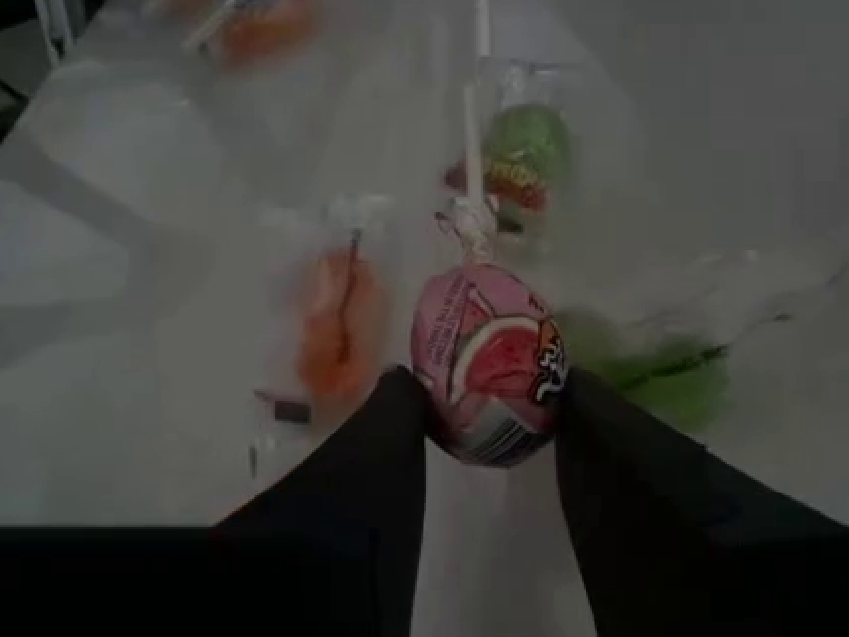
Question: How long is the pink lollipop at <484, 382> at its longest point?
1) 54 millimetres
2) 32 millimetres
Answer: 2) 32 millimetres

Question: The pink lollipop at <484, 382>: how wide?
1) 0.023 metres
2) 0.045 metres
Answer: 1) 0.023 metres

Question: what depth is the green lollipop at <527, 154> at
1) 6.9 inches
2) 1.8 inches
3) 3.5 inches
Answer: 1) 6.9 inches

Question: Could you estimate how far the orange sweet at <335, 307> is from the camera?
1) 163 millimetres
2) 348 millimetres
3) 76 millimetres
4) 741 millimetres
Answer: 1) 163 millimetres

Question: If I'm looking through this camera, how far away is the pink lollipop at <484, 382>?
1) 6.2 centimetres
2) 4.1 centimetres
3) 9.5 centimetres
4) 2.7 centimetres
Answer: 3) 9.5 centimetres

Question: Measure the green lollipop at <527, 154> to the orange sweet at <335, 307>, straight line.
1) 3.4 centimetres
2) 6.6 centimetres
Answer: 2) 6.6 centimetres

